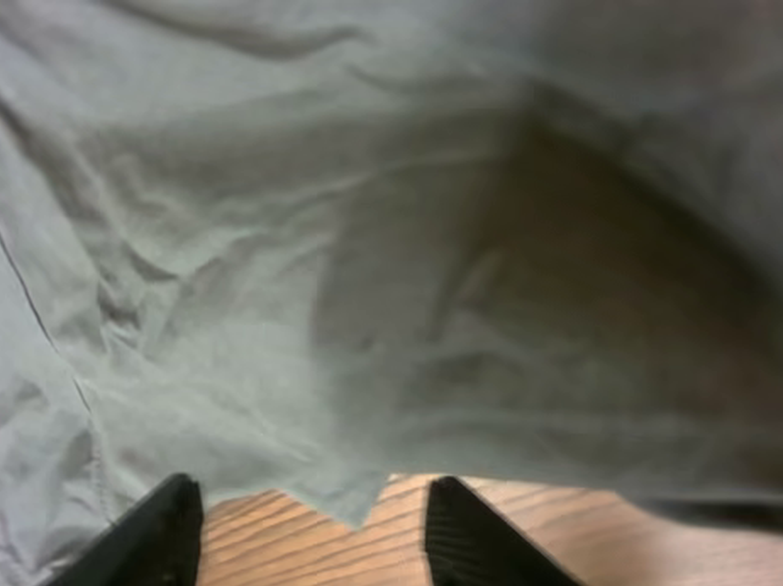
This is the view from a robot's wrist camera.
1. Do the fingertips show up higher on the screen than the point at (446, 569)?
yes
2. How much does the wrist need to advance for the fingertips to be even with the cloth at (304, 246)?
~123 millimetres
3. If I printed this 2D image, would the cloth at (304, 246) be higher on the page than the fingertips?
yes
